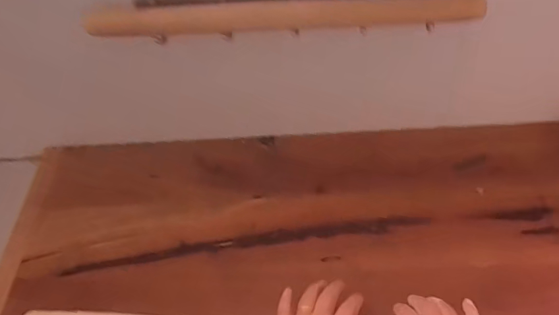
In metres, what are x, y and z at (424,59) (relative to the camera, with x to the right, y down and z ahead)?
(0.274, -0.185, 0.767)

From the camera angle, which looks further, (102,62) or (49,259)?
(102,62)

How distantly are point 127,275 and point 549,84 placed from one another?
0.740m

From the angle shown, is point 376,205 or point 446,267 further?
point 376,205

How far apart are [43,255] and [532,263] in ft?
2.169

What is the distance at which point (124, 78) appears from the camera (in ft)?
4.319

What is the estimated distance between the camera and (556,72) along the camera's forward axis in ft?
2.215

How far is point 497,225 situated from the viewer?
54.0cm

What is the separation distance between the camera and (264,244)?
590 millimetres

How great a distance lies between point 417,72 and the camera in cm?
78.1

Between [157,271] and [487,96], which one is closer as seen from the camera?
[157,271]

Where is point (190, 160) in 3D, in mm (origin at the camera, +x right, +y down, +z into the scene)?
(-131, 6, 684)

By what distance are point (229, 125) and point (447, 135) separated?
946 millimetres

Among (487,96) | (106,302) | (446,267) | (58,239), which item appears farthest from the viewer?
(487,96)

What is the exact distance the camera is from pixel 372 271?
538 mm

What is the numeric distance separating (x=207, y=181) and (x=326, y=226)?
0.195 meters

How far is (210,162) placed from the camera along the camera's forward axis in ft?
2.230

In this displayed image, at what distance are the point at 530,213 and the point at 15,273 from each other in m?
0.703

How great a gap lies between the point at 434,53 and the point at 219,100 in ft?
2.726

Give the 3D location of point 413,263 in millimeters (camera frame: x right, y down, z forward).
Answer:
(180, 142, 536)

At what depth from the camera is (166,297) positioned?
0.579 meters

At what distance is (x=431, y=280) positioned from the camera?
0.521 meters

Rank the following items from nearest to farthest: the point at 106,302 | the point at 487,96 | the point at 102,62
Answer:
the point at 106,302 < the point at 487,96 < the point at 102,62
